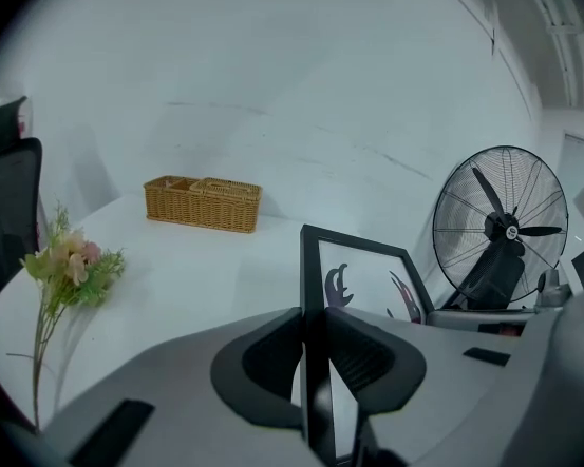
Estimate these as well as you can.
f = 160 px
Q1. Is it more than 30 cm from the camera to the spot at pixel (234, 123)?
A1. yes

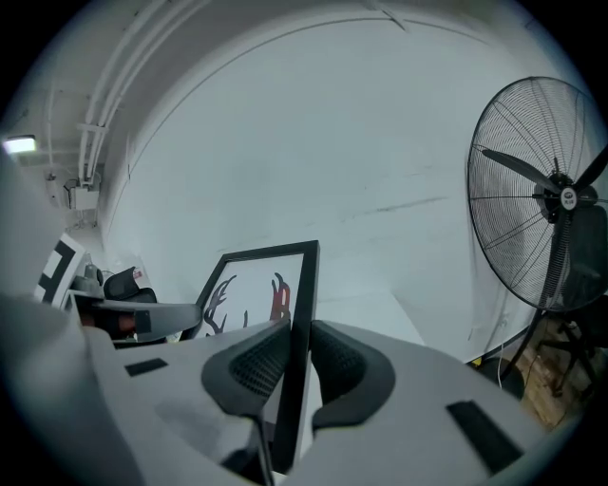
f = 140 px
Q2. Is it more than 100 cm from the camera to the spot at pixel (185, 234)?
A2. no

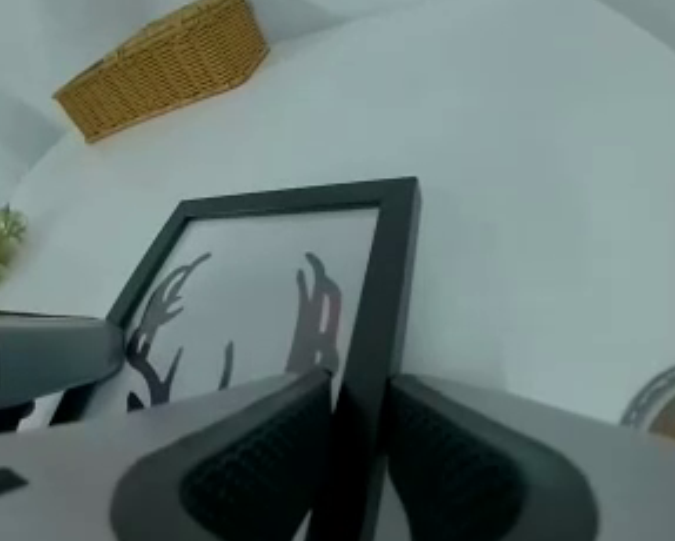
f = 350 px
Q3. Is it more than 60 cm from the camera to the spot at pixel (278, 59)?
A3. no

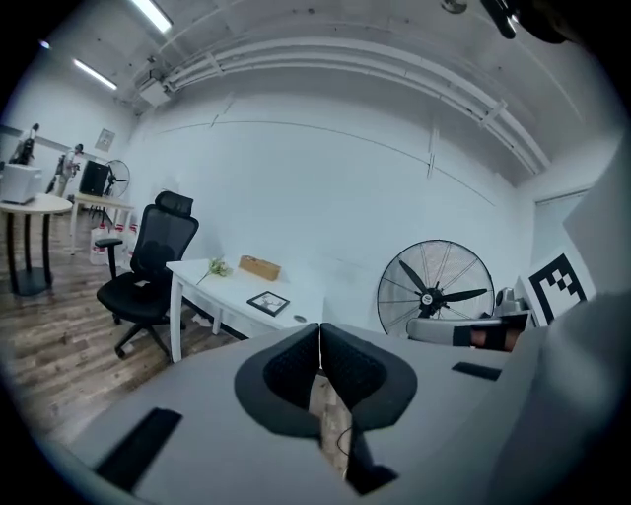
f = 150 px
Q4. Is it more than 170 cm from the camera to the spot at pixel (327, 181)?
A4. no

